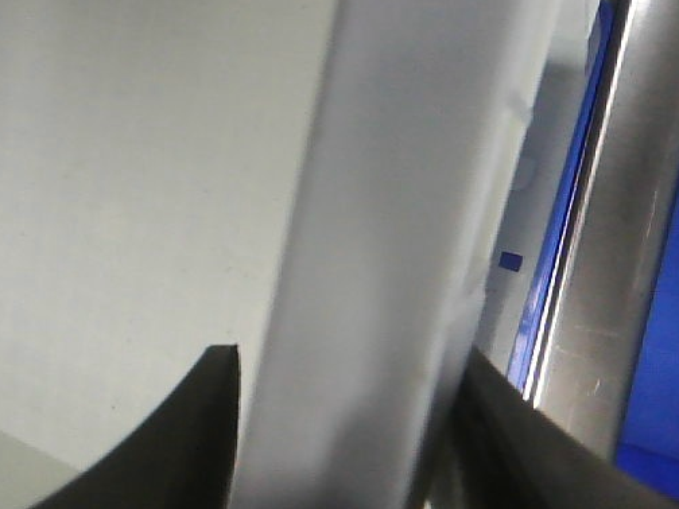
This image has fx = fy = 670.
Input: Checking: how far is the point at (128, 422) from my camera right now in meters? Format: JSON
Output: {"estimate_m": 0.321}
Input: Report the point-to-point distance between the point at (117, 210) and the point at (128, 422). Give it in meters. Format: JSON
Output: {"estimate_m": 0.100}
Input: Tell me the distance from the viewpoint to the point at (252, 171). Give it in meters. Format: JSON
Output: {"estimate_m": 0.292}
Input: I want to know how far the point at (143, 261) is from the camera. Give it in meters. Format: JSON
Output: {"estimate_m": 0.315}
